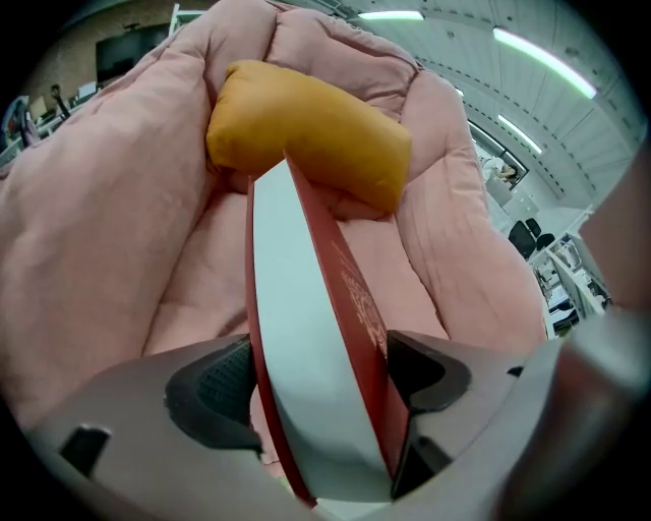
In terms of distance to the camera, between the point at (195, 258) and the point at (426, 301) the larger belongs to the point at (426, 301).
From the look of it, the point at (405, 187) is 0.306 m from the camera.
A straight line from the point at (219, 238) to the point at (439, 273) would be 0.326 m long.
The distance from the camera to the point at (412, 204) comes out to 0.280 m.
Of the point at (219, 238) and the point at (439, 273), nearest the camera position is the point at (219, 238).
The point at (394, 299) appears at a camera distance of 0.229 m.
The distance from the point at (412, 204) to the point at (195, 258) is 0.368 m.
